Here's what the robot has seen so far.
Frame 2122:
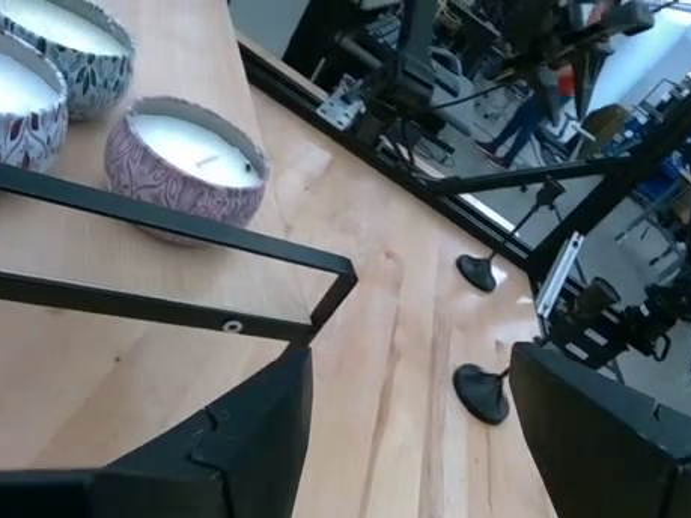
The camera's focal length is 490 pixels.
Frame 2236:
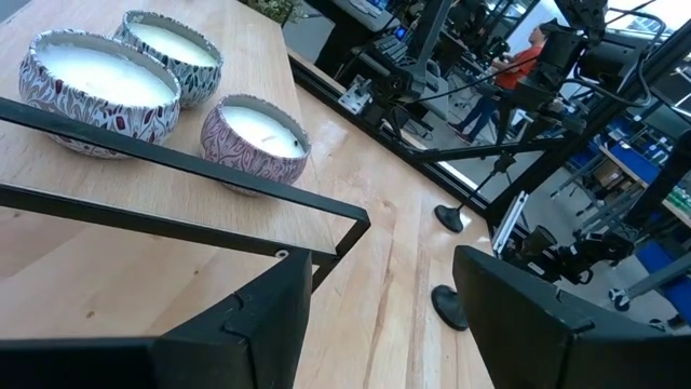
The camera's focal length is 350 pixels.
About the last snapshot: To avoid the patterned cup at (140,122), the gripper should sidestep right.
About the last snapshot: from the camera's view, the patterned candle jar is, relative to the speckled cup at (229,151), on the left.
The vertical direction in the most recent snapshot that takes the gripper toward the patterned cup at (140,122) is up.
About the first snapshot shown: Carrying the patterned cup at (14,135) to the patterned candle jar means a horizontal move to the right in the frame.
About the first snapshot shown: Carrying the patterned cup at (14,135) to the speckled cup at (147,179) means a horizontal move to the right in the frame.
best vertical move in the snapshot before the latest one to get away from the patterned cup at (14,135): down
